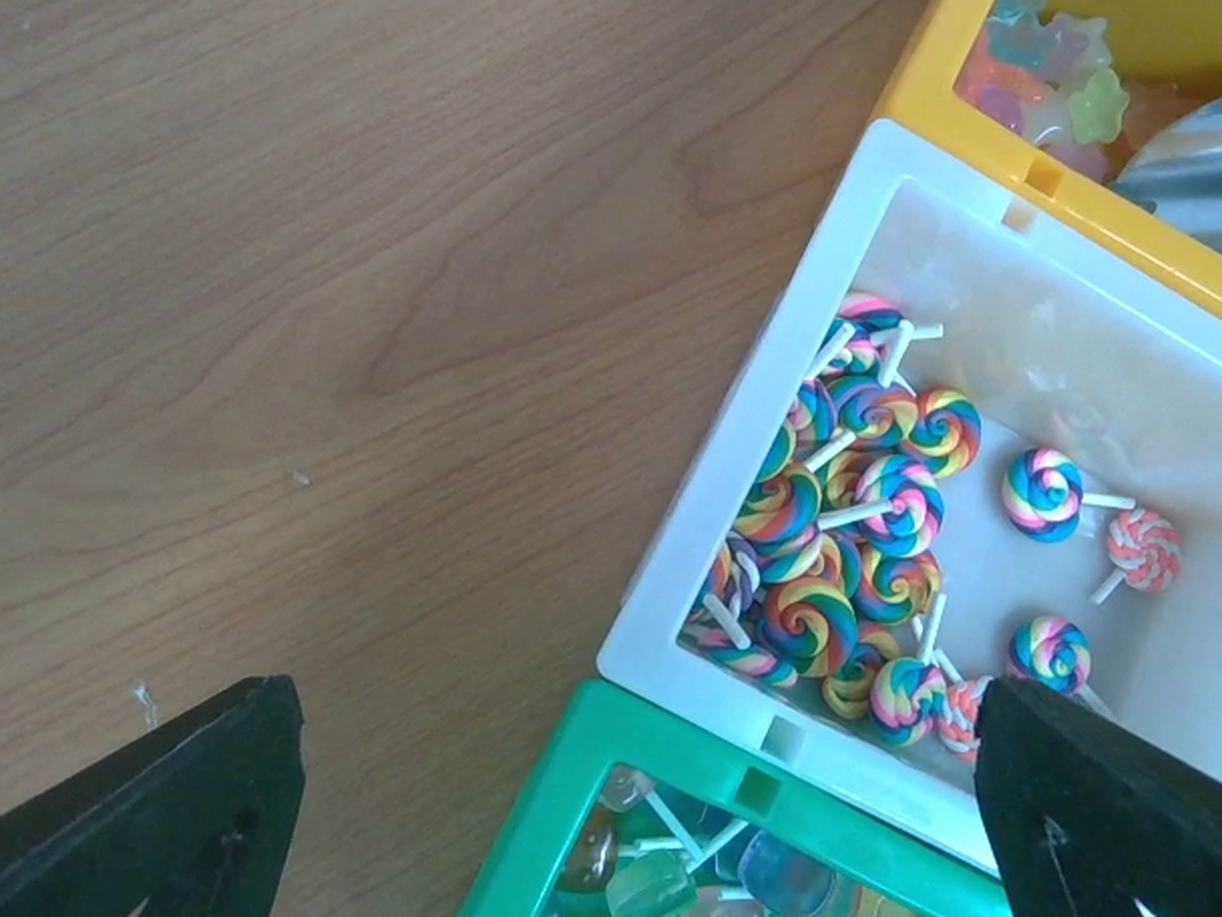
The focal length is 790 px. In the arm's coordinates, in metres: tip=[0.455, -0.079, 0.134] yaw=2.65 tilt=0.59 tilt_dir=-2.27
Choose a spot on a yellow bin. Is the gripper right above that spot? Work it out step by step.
Yellow bin: pixel (1194, 23)
Where the gripper would land: (608, 678)
Error right in the image ≈ 0.169 m
Error up in the image ≈ 0.170 m
Image right, in the arm's axes = (cos(yaw), sin(yaw)) = (cos(2.65), sin(2.65)) = (-0.882, 0.472)
Image up, in the arm's axes = (-sin(yaw), cos(yaw)) = (-0.472, -0.882)
Move = error right × image right + error up × image up = 0.169 × (-0.882, 0.472) + 0.170 × (-0.472, -0.882) = (-0.229, -0.070) m
New position = tip + move = (0.455, -0.079) + (-0.229, -0.070) = (0.226, -0.149) m
Length of the move = √((-0.229)² + (-0.070)²) = 0.239 m
Lined up (within 0.02 m)? 0.239 ≥ 0.02, so no
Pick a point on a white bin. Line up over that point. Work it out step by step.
White bin: pixel (1078, 358)
Where the gripper would land: (608, 678)
Error right in the image ≈ 0.110 m
Error up in the image ≈ 0.066 m
Image right, in the arm's axes = (cos(yaw), sin(yaw)) = (cos(2.65), sin(2.65)) = (-0.882, 0.472)
Image up, in the arm's axes = (-sin(yaw), cos(yaw)) = (-0.472, -0.882)
Move = error right × image right + error up × image up = 0.110 × (-0.882, 0.472) + 0.066 × (-0.472, -0.882) = (-0.128, -0.006) m
New position = tip + move = (0.455, -0.079) + (-0.128, -0.006) = (0.327, -0.085) m
Length of the move = √((-0.128)² + (-0.006)²) = 0.128 m
Lined up to begin with (within 0.02 m)? 0.128 ≥ 0.02, so no
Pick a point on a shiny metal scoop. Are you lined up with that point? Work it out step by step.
Shiny metal scoop: pixel (1212, 169)
Where the gripper would land: (608, 678)
Error right in the image ≈ 0.163 m
Error up in the image ≈ 0.121 m
Image right, in the arm's axes = (cos(yaw), sin(yaw)) = (cos(2.65), sin(2.65)) = (-0.882, 0.472)
Image up, in the arm's axes = (-sin(yaw), cos(yaw)) = (-0.472, -0.882)
Move = error right × image right + error up × image up = 0.163 × (-0.882, 0.472) + 0.121 × (-0.472, -0.882) = (-0.201, -0.030) m
New position = tip + move = (0.455, -0.079) + (-0.201, -0.030) = (0.254, -0.109) m
Length of the move = √((-0.201)² + (-0.030)²) = 0.203 m
Lined up (within 0.02 m)? 0.203 ≥ 0.02, so no
